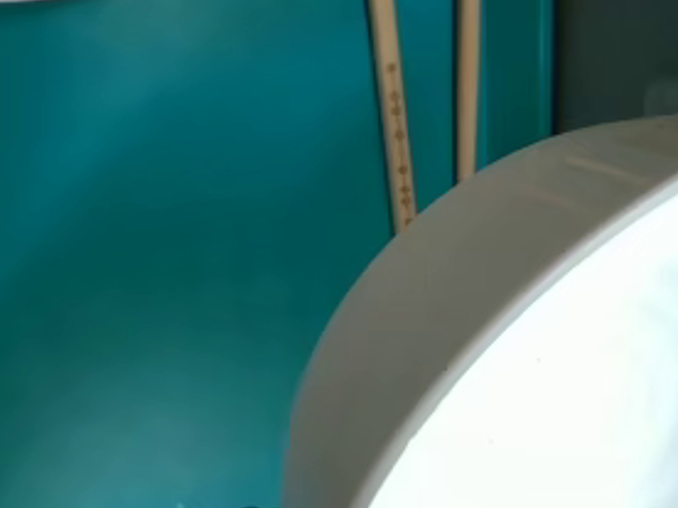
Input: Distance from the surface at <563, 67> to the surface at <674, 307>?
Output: 161 millimetres
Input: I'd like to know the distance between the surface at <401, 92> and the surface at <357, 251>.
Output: 56 millimetres
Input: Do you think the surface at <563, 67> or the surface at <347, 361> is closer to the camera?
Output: the surface at <347, 361>
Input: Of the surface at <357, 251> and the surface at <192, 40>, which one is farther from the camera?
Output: the surface at <357, 251>
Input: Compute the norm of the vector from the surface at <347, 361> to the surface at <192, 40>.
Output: 174 millimetres
